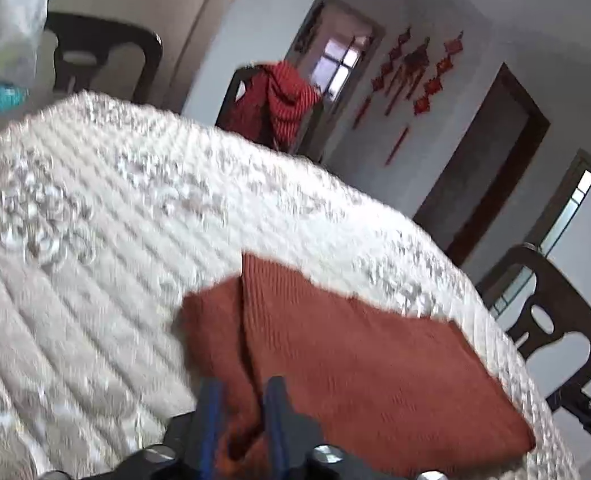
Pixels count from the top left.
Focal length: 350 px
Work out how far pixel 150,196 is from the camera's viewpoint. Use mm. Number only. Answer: 338
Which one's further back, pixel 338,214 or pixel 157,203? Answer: pixel 338,214
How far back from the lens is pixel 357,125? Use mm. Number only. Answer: 3520
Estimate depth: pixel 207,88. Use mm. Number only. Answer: 1797
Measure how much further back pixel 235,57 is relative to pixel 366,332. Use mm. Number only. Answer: 1507
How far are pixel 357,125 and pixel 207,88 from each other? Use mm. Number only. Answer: 2090
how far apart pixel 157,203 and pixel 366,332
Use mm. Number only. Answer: 238
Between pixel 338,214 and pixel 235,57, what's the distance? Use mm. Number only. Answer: 1623
